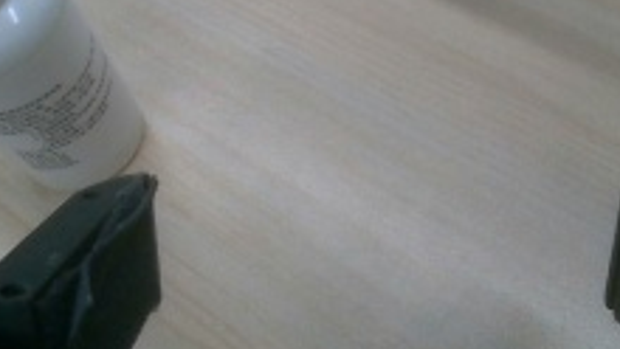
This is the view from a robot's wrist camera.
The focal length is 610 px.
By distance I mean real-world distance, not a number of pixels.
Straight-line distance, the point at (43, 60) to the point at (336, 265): 2.8 inches.
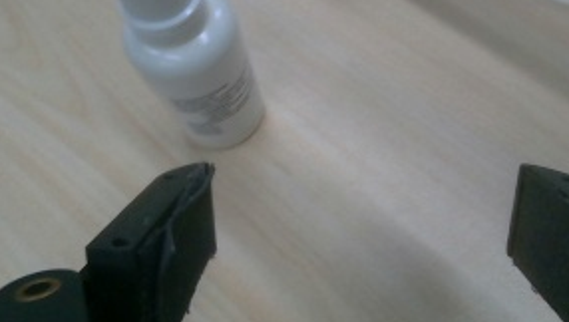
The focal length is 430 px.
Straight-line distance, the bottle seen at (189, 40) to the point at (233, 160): 2.2 inches.
